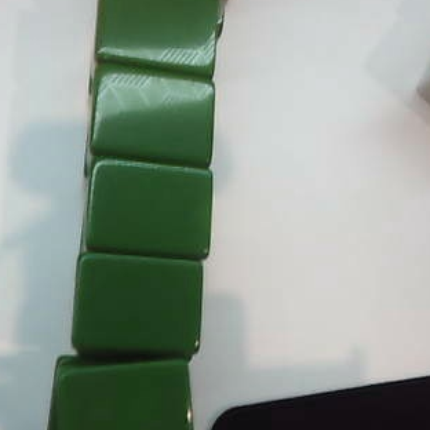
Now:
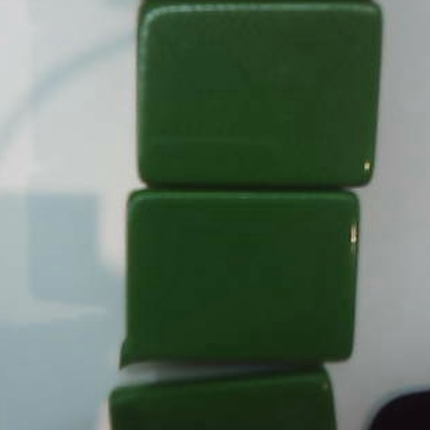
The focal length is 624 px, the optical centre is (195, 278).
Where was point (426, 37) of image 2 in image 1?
[237, 197]
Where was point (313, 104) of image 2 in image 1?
[180, 214]
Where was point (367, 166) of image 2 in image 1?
[206, 250]
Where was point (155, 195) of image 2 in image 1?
[96, 255]
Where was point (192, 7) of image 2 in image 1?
[120, 162]
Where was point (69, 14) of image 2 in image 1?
[31, 164]
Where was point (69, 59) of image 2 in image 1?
[28, 189]
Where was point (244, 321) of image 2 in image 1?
[142, 327]
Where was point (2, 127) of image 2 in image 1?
out of view
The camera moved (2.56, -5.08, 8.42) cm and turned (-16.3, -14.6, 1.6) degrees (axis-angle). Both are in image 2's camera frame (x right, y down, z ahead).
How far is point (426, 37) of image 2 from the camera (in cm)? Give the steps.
In image 1: (237, 197)
Lens distortion: small
With the camera's turn undone = (237, 197) rotated by (16.3, 14.6, -1.6) degrees = (410, -11)
Shift in y = -11 - 37 = -48 px
Pixels from centre = -11 - 278 = -289 px
Depth = (focal length * move down - pixels from centre * move ahead) / shift = (624 * (-5.08) - (-289) * 8.42) / (-48) = (-3169.92 - (-2433.38)) / (-48) = -736.54 / (-48) = 15.3 cm
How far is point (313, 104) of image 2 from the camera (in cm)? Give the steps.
In image 1: (180, 214)
Lens distortion: small
With the camera's turn undone = (180, 214) rotated by (16.3, 14.6, -1.6) degrees = (343, 16)
Shift in y = 16 - 104 = -88 px
Pixels from centre = 16 - 278 = -262 px
Depth = (focal length * move down - pixels from centre * move ahead) / shift = (624 * (-5.08) - (-262) * 8.42) / (-88) = (-3169.92 - (-2206.04)) / (-88) = -963.88 / (-88) = 11.0 cm
